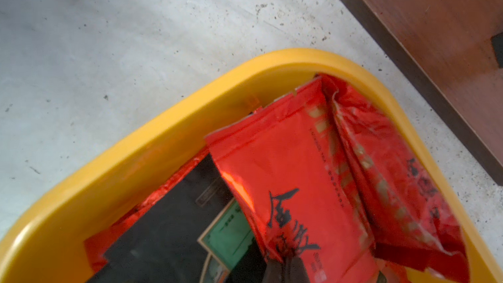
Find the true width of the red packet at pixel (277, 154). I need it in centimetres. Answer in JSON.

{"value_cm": 5.0}

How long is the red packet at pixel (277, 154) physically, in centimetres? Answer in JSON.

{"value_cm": 7.7}

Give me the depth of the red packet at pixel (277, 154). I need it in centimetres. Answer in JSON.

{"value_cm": 9.0}

